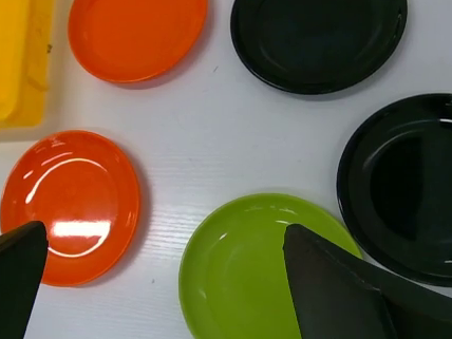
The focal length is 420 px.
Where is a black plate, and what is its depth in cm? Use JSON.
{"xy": [319, 16], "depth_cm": 37.8}
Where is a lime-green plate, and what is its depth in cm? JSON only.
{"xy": [234, 288], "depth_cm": 35.3}
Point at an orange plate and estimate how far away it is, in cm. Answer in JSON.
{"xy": [75, 183], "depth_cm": 41.4}
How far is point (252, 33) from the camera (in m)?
0.39
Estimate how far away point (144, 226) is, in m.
0.39
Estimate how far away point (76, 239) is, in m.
0.40
